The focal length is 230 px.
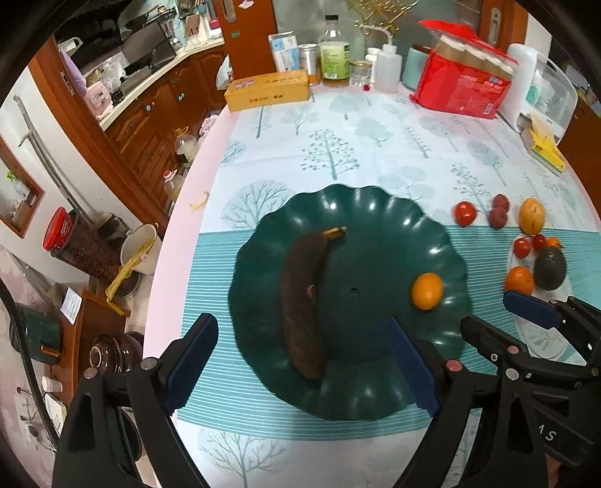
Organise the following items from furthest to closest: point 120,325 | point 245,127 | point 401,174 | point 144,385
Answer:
point 120,325 > point 245,127 > point 401,174 > point 144,385

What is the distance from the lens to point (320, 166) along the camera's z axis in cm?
31.0

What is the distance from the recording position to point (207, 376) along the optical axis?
197 mm

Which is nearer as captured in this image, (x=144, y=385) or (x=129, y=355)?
(x=144, y=385)

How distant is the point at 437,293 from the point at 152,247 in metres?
1.191

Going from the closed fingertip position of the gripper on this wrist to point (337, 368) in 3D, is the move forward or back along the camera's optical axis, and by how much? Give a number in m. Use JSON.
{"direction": "forward", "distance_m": 0.055}

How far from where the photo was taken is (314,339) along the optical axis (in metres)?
0.179

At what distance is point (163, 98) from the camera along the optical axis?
1.060 m

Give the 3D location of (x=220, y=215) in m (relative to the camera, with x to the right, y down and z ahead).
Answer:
(-0.103, -0.052, 0.288)

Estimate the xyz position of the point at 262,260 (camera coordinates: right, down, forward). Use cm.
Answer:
(-3.7, 0.6, 23.1)

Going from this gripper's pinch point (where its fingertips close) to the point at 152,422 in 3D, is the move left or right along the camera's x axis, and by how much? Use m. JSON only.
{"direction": "left", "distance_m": 0.041}

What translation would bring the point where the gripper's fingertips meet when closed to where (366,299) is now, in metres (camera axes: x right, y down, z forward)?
(0.065, 0.009, 0.083)

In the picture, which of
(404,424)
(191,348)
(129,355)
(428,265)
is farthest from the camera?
(129,355)

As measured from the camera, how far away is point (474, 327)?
0.108m

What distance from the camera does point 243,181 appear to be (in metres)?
0.312

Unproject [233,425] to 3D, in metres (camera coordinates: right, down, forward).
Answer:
(-0.064, 0.166, 0.173)

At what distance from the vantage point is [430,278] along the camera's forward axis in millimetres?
191

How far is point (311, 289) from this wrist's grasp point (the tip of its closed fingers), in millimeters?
69

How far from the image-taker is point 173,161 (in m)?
1.273

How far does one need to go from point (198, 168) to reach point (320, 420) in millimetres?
392

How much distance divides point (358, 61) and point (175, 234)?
1.806 feet

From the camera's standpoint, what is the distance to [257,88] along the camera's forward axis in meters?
0.388

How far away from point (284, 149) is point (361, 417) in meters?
0.360

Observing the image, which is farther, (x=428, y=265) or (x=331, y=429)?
(x=428, y=265)

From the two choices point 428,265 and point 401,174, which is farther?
point 401,174

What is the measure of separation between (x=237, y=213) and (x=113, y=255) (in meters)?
1.095

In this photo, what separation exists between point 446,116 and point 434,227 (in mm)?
370
